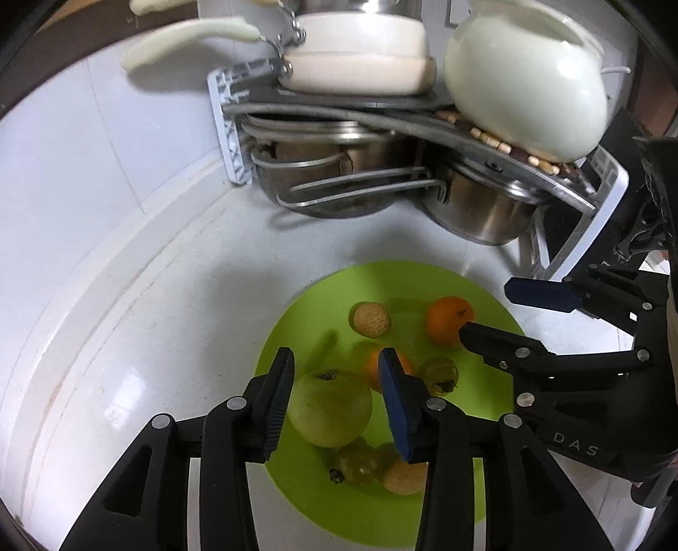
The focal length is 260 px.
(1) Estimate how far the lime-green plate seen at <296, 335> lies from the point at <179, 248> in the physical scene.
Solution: 18.6 centimeters
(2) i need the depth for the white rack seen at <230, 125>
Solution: 24.7 centimeters
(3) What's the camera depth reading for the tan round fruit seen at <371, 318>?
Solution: 18.2 centimeters
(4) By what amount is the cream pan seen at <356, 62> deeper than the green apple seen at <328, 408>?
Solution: 4.1 centimeters
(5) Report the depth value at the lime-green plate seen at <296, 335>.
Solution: 18.5 centimeters
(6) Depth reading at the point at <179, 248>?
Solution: 26.1 centimeters
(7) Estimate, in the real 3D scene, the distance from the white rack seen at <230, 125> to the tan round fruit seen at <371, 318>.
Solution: 25.7 centimeters
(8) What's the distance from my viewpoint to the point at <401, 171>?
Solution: 23.6 centimeters
